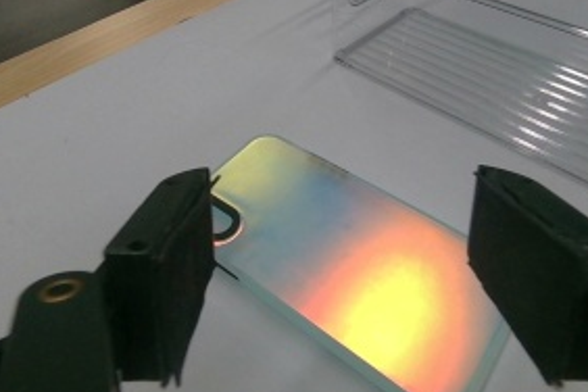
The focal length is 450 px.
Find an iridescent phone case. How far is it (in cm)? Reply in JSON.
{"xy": [351, 261], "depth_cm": 20.0}
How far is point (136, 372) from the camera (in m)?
0.073
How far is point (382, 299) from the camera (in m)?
0.187
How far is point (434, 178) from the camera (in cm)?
23.1
